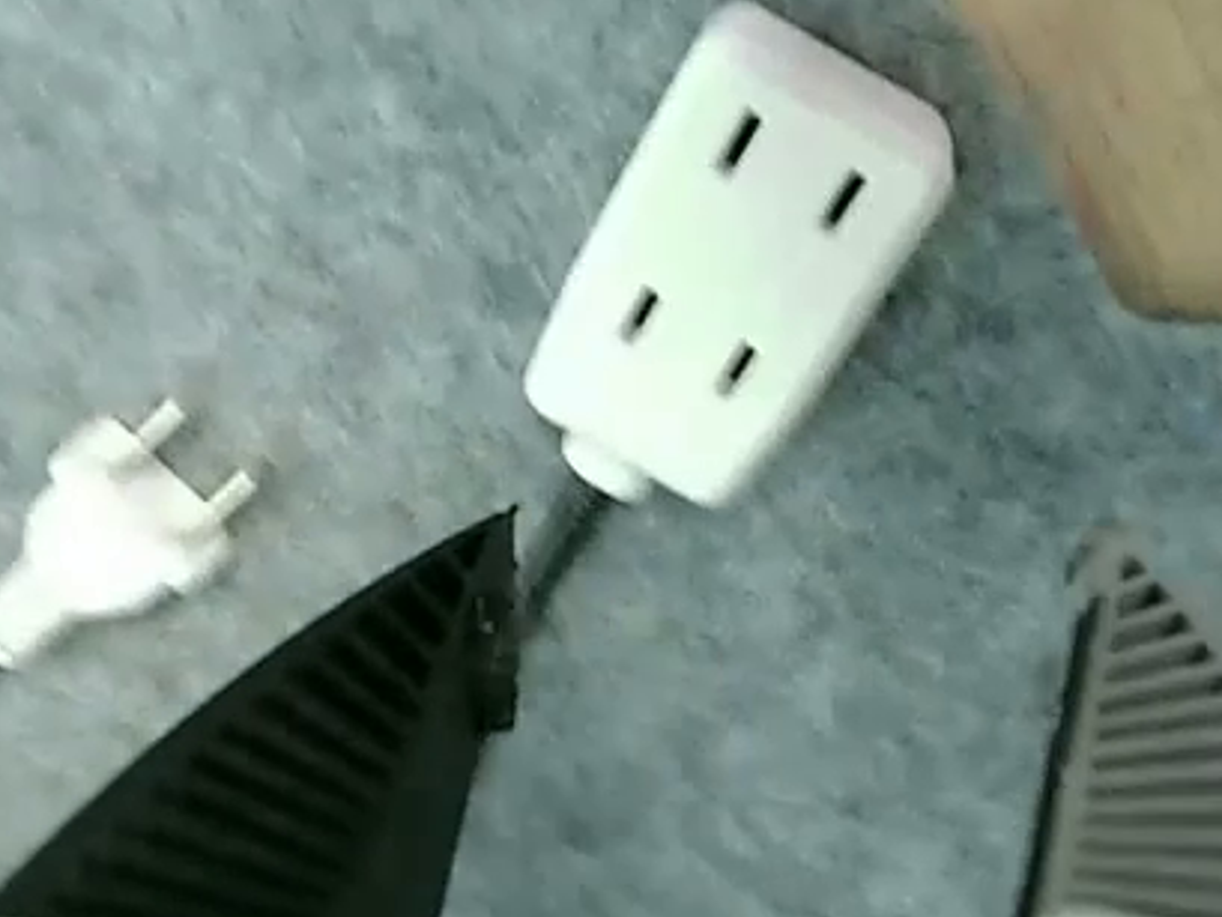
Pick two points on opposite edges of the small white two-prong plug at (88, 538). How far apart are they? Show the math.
Actual size: about 2.1 cm
Opposite edges: (43, 494), (157, 604)
Size in pixels = sqrt((157 - 43)^2 + (604 - 494)^2) = 158 px
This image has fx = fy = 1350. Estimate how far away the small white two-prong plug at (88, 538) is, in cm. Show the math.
Distance = focal length * actual size / size in pixels = 1350 * 2.1 / 158 = 17.9 cm
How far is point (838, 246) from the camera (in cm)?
14.2
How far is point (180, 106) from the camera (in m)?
0.167
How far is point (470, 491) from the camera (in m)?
0.177
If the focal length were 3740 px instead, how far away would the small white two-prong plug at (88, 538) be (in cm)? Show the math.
Distance = focal length * actual size / size in pixels = 3740 * 2.1 / 158 = 49.7 cm
